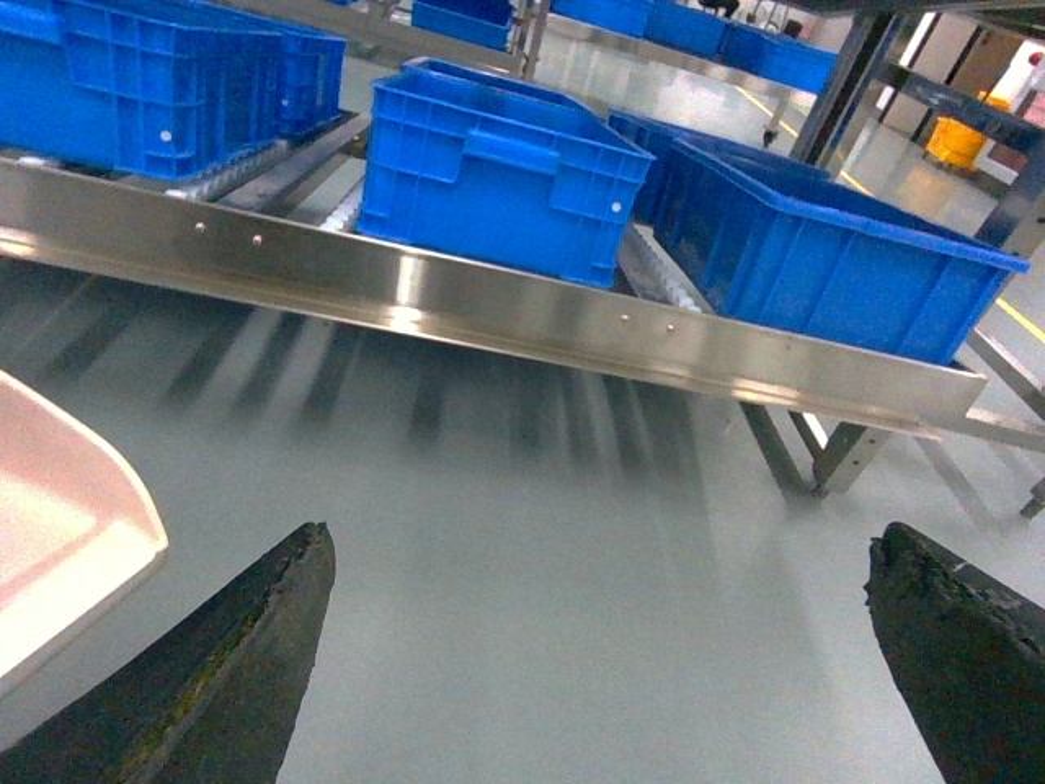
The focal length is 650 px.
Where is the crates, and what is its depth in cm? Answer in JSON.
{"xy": [508, 172], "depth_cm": 70.6}
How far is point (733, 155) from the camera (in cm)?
116.3
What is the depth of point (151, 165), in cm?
72.2
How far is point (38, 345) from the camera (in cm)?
90.2
